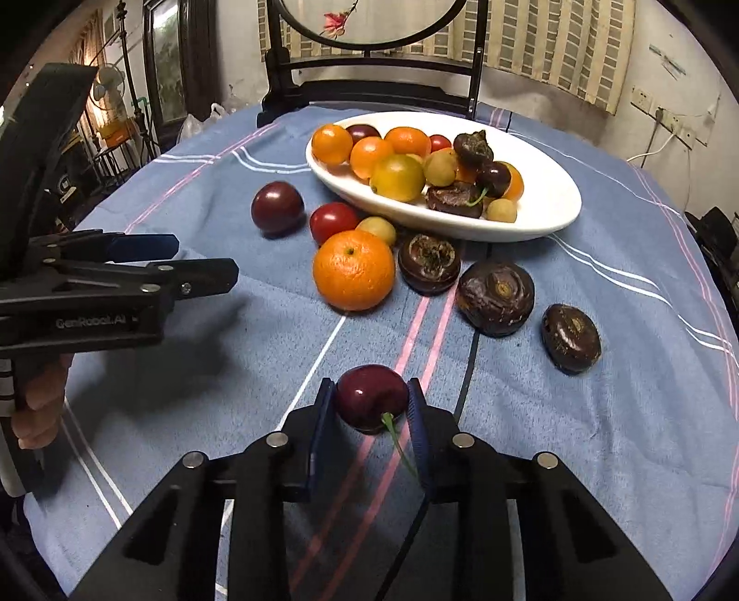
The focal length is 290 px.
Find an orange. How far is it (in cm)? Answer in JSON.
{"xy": [354, 271], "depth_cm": 13.5}
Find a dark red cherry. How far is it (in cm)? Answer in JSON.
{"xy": [370, 401], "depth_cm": 10.6}
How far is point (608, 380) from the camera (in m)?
0.122
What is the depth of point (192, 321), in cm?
15.2
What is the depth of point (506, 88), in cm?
69.1
